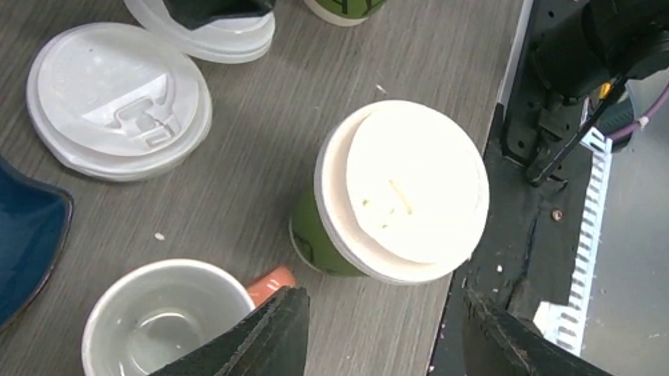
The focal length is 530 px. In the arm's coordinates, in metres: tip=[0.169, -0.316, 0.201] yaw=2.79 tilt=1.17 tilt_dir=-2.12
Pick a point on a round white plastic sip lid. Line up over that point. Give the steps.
Round white plastic sip lid: at (119, 104)
Where the gripper would land: (258, 337)
Offset right in the picture ≈ -0.087 m
Offset up in the picture ≈ 0.117 m
Picture right, in the arm's axes = (cos(yaw), sin(yaw)) = (cos(2.79), sin(2.79)) = (-0.939, 0.344)
Picture up, in the arm's axes = (-sin(yaw), cos(yaw)) = (-0.344, -0.939)
Move = offset right × picture right + offset up × picture up = -0.087 × (-0.939, 0.344) + 0.117 × (-0.344, -0.939) = (0.041, -0.140) m
New position = tip + move = (0.169, -0.316) + (0.041, -0.140) = (0.210, -0.456) m
Distance to move = √(0.041² + (-0.140)²) = 0.146 m
Already lined up (within 0.02 m)? 0.146 ≥ 0.02, so no
